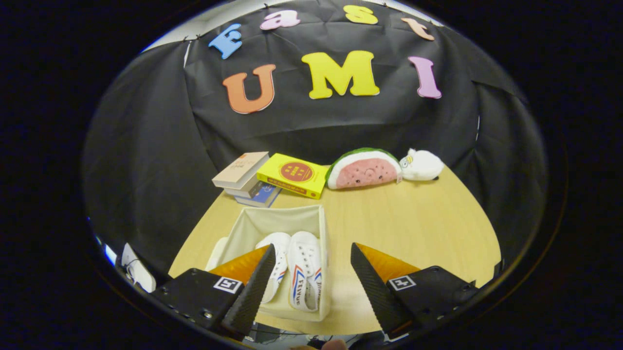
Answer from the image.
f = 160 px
The distance from the camera to the storage box at (272, 218) is 34.9 cm.
From the camera's viewpoint, the farther of the table at (418, 228) and the small white plush at (422, 165) is the small white plush.
Between the point at (200, 128) and the watermelon plush at (365, 168), the lens is nearest to the watermelon plush at (365, 168).
Going straight from the point at (200, 128) to the watermelon plush at (365, 168) covers 103.5 cm.
As the crow flies, the yellow book at (292, 175) to the storage box at (272, 218) is 27.4 cm.
Between the point at (200, 99) and the point at (372, 171), the one more in the foreground is the point at (372, 171).
Measured from the camera, the closer of the yellow book at (292, 175) and the point at (252, 117) is the yellow book at (292, 175).
Comparing how far the point at (214, 131) and the point at (384, 198) are from the camera, the nearer is the point at (384, 198).
